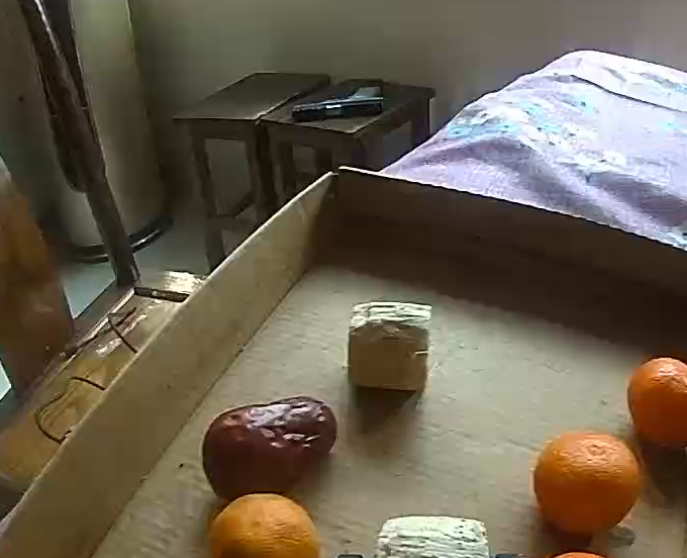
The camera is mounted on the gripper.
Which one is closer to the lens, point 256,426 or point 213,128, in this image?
Point 256,426 is in front.
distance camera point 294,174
Approximately 150.3 cm.
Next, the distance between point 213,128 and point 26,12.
My estimate is 84.7 cm.
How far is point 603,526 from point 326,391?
That's roughly 11.9 cm.
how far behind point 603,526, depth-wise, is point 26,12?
Just about 45.8 cm.
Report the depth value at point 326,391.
I'd say 24.4 cm.
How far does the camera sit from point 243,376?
It's about 25.5 cm away.
